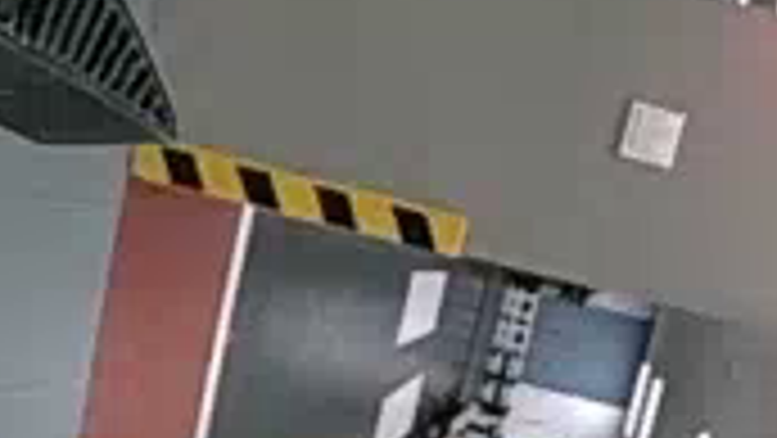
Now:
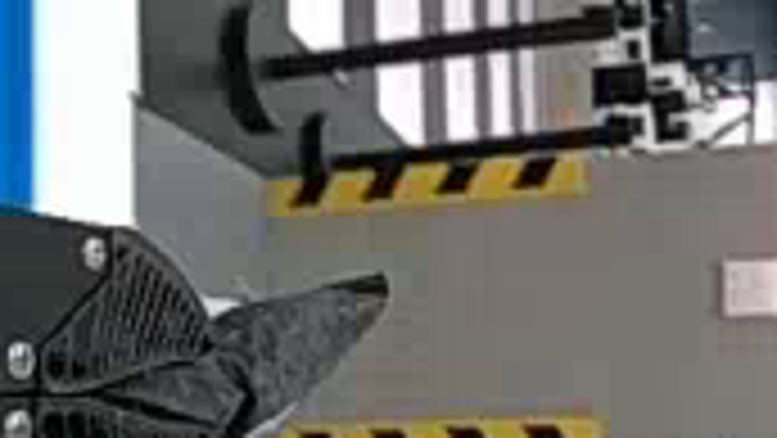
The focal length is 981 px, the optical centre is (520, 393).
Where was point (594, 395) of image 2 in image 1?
[470, 193]
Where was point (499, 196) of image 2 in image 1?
out of view
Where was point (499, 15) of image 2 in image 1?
out of view
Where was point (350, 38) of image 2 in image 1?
out of view
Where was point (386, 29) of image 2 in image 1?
out of view
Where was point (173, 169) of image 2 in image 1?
out of view
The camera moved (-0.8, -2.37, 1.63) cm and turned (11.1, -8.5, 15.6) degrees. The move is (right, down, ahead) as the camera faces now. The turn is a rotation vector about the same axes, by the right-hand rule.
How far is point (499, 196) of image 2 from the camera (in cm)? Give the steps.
Match in image 1: out of view, so can't triangulate
Depth by eye ≈ 234.5 cm
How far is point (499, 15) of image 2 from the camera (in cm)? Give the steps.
Match in image 1: out of view, so can't triangulate
Depth by eye ≈ 550.3 cm
